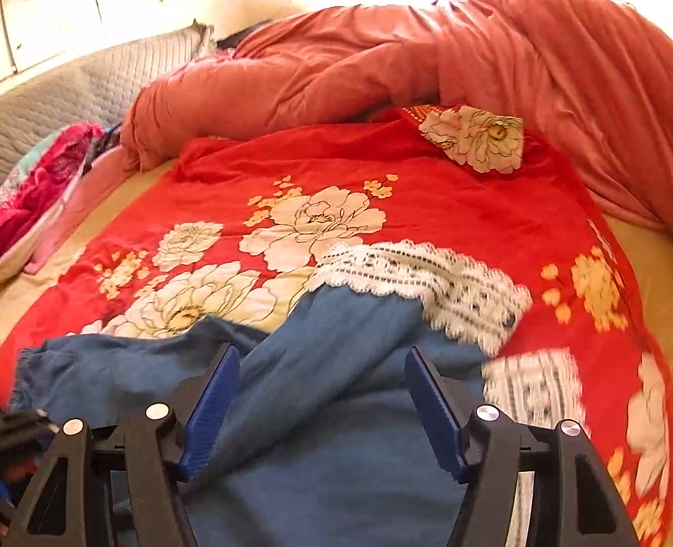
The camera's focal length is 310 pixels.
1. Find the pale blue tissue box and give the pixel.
no pale blue tissue box visible
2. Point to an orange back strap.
can't see any orange back strap
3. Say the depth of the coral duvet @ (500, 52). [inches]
13.5
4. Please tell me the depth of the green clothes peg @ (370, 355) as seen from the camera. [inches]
no green clothes peg visible
